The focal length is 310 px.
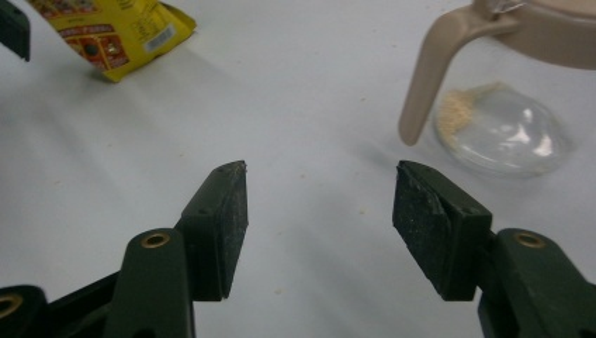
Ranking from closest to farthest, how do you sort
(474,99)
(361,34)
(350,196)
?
(350,196) → (474,99) → (361,34)

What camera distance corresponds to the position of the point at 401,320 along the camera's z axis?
136 millimetres

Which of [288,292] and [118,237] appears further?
[118,237]

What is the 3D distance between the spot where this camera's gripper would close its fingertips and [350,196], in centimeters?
6.7

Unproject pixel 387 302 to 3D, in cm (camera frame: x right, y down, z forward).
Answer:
(4.2, 6.1, 14.1)

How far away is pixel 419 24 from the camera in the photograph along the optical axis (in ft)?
0.856

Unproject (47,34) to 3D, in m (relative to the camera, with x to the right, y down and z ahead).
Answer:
(-0.286, -0.155, 0.347)

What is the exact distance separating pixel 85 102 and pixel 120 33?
0.067m

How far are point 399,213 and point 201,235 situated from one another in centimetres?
6.6

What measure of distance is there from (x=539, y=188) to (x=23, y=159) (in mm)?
346

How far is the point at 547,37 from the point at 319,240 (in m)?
0.130

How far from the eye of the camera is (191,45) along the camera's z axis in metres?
0.291

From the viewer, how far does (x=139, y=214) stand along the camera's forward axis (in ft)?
0.614

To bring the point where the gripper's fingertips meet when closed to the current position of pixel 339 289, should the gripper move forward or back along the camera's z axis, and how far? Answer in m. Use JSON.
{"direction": "forward", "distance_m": 0.035}

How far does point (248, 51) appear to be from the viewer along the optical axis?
0.272m

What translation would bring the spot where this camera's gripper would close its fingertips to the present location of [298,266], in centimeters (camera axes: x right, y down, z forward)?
(-0.8, 4.1, 4.4)

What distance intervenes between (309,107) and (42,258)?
19.1 cm

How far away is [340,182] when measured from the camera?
0.181 m

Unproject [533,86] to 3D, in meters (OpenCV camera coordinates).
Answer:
(0.159, -0.056, 0.203)

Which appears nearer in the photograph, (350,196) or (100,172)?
(350,196)

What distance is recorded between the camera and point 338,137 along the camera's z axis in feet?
0.661

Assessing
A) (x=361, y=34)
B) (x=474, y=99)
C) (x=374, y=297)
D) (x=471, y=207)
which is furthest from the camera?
(x=361, y=34)

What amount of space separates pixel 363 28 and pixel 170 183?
0.206 m

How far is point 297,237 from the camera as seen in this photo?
16.5 centimetres

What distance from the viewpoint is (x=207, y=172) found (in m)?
0.199

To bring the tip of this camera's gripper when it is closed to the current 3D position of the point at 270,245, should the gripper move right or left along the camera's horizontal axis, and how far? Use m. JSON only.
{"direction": "left", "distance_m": 0.023}
